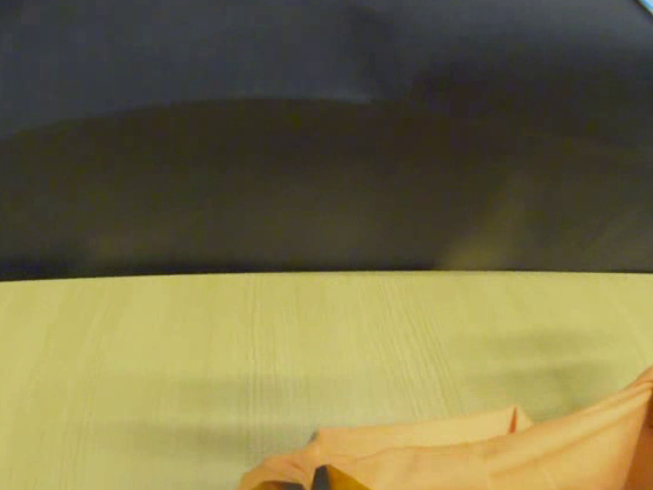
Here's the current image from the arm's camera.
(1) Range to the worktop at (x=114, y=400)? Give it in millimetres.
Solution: 244 mm
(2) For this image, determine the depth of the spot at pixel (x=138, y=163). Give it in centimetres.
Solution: 26.7 cm
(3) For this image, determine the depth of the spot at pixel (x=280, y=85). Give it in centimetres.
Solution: 23.6 cm
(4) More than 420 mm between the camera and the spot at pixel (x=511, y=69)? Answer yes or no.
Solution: no
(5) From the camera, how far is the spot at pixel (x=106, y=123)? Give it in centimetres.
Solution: 23.3 cm
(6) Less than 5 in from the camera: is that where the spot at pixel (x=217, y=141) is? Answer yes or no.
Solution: no
